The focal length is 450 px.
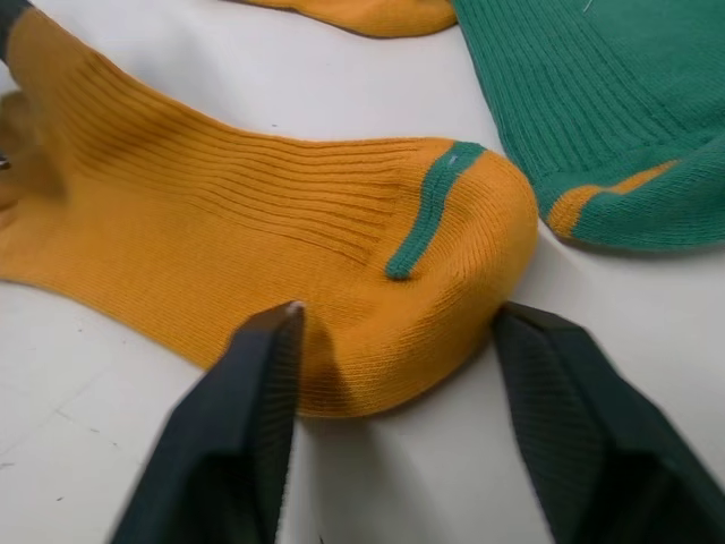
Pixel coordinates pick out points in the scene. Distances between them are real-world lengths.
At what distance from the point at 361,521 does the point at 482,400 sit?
1.33 inches

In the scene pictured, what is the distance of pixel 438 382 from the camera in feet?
0.317

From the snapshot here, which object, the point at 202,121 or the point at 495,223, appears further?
the point at 202,121

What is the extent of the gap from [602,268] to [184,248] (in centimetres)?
11.3

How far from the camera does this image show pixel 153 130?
14.5cm

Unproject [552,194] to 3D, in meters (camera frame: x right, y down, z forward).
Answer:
(0.048, -0.019, 0.112)

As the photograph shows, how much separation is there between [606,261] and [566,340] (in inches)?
1.67

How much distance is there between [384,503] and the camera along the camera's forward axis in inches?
3.39

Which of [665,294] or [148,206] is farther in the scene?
[148,206]

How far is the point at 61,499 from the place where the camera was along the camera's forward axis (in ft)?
0.320

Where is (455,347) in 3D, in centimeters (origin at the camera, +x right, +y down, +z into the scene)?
(1.9, 1.5, 9.0)

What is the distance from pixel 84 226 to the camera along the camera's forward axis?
0.139m

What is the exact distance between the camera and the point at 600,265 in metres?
0.103

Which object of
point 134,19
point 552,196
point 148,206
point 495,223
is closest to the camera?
point 495,223

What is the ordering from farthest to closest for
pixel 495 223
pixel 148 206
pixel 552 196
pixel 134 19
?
pixel 134 19
pixel 148 206
pixel 552 196
pixel 495 223

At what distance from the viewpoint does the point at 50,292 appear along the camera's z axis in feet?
0.443

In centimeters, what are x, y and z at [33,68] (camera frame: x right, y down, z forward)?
(-10.6, -6.6, 14.2)

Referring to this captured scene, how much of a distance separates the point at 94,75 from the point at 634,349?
171mm

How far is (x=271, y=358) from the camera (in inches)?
2.75

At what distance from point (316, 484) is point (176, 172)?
0.103 meters

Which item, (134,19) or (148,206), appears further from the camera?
(134,19)

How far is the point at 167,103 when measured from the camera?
0.144 meters
